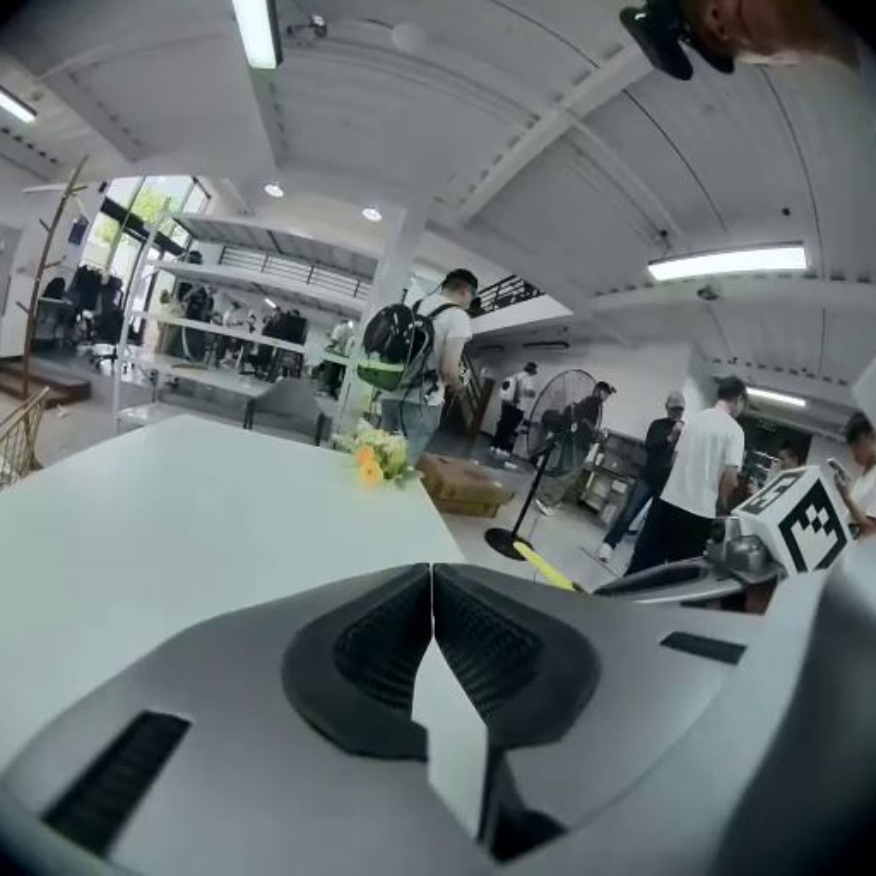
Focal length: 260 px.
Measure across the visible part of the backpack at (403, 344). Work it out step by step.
Physical span ≈ 38.9 cm
Edges: (393, 389), (411, 309)
Span in pixels = sqrt((411 - 393)^2 + (389 - 309)^2) = 82 px
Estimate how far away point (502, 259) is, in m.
2.432
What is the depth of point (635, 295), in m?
2.301
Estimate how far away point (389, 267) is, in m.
2.135
